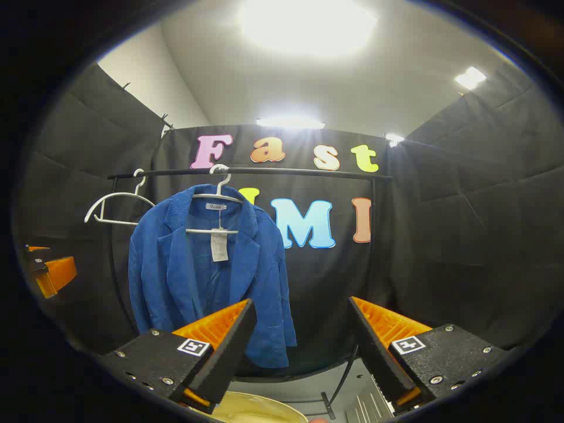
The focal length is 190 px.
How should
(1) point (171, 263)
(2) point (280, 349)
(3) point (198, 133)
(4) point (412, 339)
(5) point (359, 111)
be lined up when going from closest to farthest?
(4) point (412, 339) < (1) point (171, 263) < (2) point (280, 349) < (3) point (198, 133) < (5) point (359, 111)

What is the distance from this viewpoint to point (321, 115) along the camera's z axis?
246.1 cm

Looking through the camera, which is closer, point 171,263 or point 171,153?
point 171,263

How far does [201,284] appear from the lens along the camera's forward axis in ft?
1.371

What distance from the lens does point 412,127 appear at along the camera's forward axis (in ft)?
7.319

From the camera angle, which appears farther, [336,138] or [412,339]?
[336,138]

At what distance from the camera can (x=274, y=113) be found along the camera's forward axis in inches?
98.33

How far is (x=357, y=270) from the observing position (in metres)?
0.963

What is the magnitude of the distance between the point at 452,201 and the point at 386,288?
2.302ft

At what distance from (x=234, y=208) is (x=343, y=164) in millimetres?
915

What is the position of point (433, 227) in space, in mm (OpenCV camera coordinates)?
(761, 89, 720)

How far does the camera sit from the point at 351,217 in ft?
3.335

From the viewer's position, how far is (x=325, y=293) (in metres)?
0.913

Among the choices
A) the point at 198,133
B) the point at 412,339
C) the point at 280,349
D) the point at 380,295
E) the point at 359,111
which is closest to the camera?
the point at 412,339

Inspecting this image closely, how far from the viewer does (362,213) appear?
1025 mm

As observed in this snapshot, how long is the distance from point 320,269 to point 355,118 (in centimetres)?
259.1

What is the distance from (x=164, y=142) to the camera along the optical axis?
1120 millimetres

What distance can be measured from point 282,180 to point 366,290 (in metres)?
0.911

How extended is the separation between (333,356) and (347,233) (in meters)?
1.020

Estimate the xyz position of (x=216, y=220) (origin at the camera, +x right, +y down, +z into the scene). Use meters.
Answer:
(-0.166, 0.025, 0.455)

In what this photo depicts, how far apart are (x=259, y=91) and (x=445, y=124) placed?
2.191 m

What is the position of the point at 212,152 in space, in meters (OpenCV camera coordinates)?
(-0.468, -0.445, 1.146)

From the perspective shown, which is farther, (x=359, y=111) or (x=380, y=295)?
(x=359, y=111)
